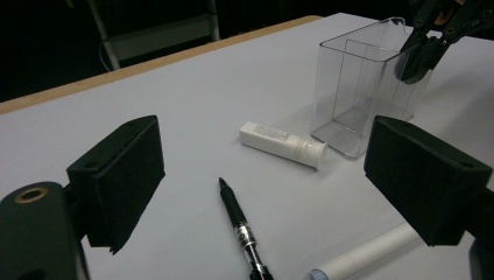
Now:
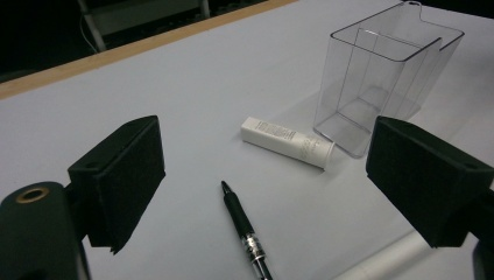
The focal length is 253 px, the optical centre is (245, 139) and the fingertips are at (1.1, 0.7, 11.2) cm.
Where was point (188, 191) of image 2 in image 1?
[187, 187]
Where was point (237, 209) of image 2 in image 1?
[231, 201]
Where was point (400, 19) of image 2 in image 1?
[386, 33]
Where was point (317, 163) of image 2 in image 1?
[310, 163]
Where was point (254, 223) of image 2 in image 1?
[247, 214]
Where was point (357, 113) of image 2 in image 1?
[352, 121]
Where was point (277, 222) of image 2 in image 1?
[270, 214]
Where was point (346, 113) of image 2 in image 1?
[343, 121]
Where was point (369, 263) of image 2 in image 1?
[357, 251]
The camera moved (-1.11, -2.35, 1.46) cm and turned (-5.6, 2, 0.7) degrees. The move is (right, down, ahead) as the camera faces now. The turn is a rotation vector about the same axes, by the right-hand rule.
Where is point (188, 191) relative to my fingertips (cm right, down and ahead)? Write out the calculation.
In image 1: (187, 187)
Lens distortion: small
Corrected for the turn = (187, 187) rotated by (5.6, -2, -0.7) degrees = (179, 163)
Parallax in y = 163 - 191 = -28 px
Pixels from centre = 163 - 139 = 24 px
Depth = (focal length * move down - pixels from centre * move ahead) / parallax = (253 * (-2.35) - 24 * 1.46) / (-28) = (-594.55 - 35.04) / (-28) = -629.59 / (-28) = 22.5 cm
Right of the camera = (x - centre x) * depth / focal length = (188 - 245) * 22.5 / 253 = -5.1 cm
Down from the camera = (y - centre y) * depth / focal length = (191 - 139) * 22.5 / 253 = 4.6 cm
From the fingertips = (right, down, depth) - fingertips = (-5.1, 4.6, 22.5) - (1.1, 0.7, 11.2) = (-6.2, 3.9, 11.3) cm
Between the fingers? no
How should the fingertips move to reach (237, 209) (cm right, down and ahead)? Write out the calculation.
In image 1: (231, 201)
Lens distortion: small
Corrected for the turn = (231, 201) rotated by (5.6, -2, -0.7) degrees = (223, 176)
Parallax in y = 176 - 209 = -33 px
Pixels from centre = 176 - 139 = 37 px
Depth = (focal length * move down - pixels from centre * move ahead) / parallax = (253 * (-2.35) - 37 * 1.46) / (-33) = (-594.55 - 54.02) / (-33) = -648.57 / (-33) = 19.7 cm
Right of the camera = (x - centre x) * depth / focal length = (237 - 245) * 19.7 / 253 = -0.6 cm
Down from the camera = (y - centre y) * depth / focal length = (209 - 139) * 19.7 / 253 = 5.5 cm
From the fingertips = (right, down, depth) - fingertips = (-0.6, 5.5, 19.7) - (1.1, 0.7, 11.2) = (-1.7, 4.8, 8.5) cm
Between the fingers? no
